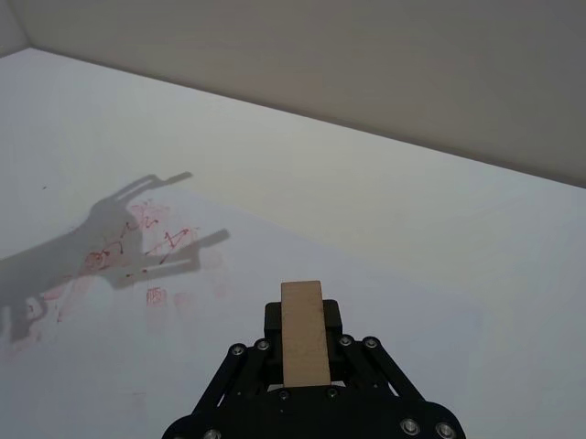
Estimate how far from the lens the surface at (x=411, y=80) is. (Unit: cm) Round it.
about 31 centimeters
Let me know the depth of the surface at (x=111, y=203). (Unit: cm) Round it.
about 30 centimeters
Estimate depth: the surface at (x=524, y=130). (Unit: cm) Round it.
about 28 centimeters
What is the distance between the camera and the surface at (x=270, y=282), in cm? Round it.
about 24 centimeters
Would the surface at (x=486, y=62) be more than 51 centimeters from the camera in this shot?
no
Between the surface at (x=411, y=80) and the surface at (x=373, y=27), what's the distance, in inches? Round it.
about 2 inches
